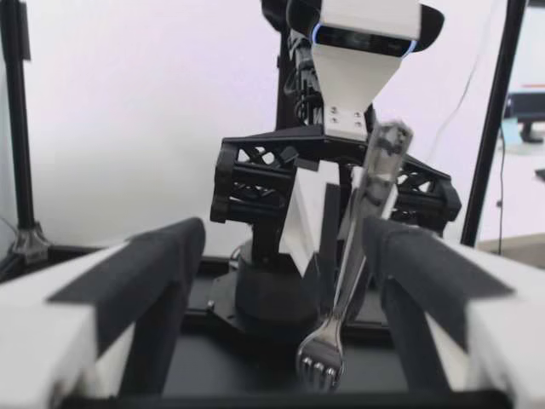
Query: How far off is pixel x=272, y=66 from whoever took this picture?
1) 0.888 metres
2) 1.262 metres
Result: 1)
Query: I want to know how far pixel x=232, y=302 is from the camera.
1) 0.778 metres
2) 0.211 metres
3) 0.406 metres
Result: 1)
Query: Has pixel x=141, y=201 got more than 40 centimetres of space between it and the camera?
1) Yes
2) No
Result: 1)
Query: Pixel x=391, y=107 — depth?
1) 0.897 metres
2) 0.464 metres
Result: 1)
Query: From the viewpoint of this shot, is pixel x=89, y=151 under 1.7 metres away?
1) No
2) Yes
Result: 2)
